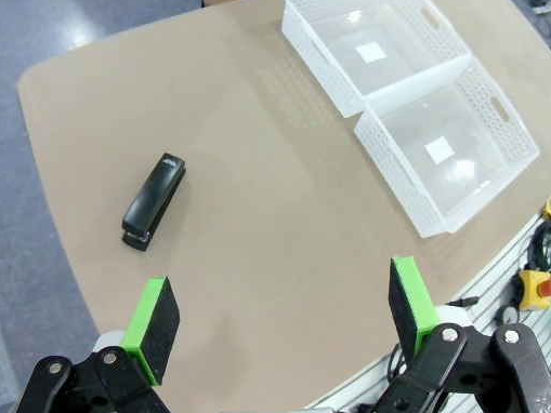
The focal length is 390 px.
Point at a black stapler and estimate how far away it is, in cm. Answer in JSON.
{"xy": [143, 216], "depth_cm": 42.0}
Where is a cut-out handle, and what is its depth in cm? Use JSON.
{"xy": [496, 103], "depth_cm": 59.1}
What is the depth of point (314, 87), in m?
0.601
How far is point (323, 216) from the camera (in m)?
0.516
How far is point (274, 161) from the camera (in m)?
0.537
